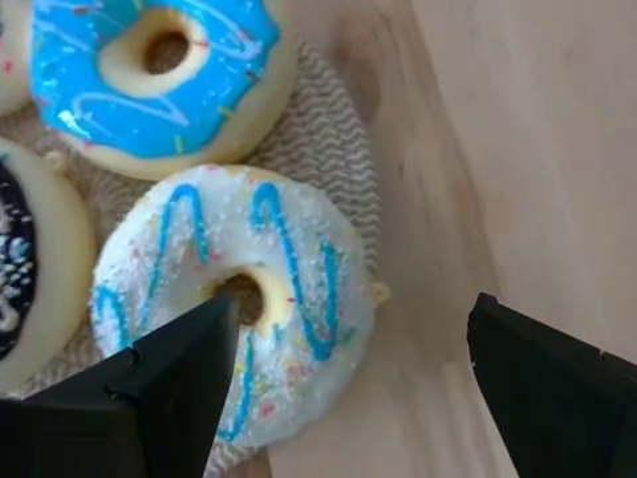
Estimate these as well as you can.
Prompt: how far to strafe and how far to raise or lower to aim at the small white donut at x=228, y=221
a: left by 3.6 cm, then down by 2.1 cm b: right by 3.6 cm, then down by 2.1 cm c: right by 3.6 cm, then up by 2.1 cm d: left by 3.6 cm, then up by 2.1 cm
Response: d

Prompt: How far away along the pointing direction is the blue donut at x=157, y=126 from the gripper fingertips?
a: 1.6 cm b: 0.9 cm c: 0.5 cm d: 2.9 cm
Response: d

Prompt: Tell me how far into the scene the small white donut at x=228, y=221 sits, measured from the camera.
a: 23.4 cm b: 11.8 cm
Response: b

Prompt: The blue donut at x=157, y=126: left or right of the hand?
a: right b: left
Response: b

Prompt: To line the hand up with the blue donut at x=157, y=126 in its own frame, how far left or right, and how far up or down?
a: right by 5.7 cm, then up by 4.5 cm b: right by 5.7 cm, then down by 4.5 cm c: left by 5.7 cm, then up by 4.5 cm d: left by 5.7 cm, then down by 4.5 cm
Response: c

